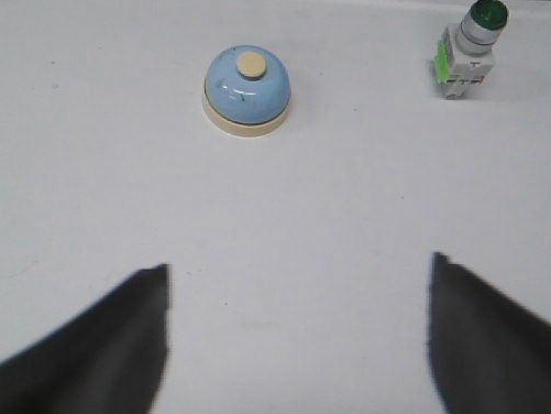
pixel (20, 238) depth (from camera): 0.33m
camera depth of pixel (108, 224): 0.34m
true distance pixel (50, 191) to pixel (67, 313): 0.08m
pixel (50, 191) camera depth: 0.34m
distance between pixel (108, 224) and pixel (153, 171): 0.04m
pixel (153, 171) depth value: 0.36m
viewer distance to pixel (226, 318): 0.33m
